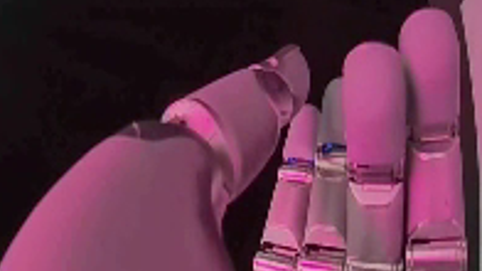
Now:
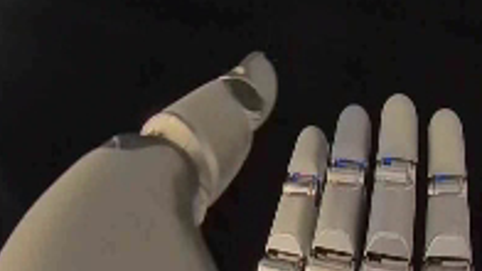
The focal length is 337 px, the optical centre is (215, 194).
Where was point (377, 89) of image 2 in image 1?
hidden
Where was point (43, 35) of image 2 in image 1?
[8, 66]
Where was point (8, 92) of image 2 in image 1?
out of view
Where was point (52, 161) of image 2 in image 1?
[8, 194]
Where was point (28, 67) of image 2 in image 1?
out of view
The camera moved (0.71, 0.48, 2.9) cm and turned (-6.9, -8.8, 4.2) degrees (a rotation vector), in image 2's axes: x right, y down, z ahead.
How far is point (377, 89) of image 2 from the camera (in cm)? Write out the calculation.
Match in image 1: hidden, so can't triangulate
Depth ≈ 59.7 cm
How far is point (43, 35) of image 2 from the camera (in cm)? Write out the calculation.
Match in image 1: (8, 66)
Lens distortion: too large to triangulate
Depth ≈ 82.2 cm
